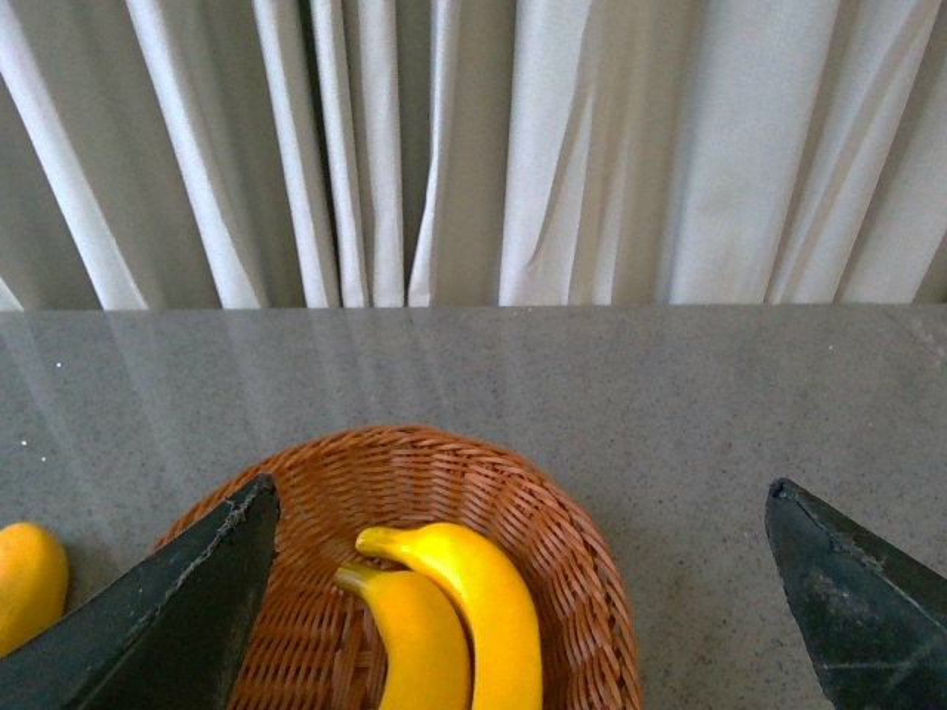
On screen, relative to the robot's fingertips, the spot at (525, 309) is higher.
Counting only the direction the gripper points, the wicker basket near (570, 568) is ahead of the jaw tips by 13 centimeters.
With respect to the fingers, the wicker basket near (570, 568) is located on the right.
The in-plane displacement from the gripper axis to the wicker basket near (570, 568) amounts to 4 centimeters to the right and 17 centimeters down.
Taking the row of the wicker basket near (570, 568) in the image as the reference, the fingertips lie above it.
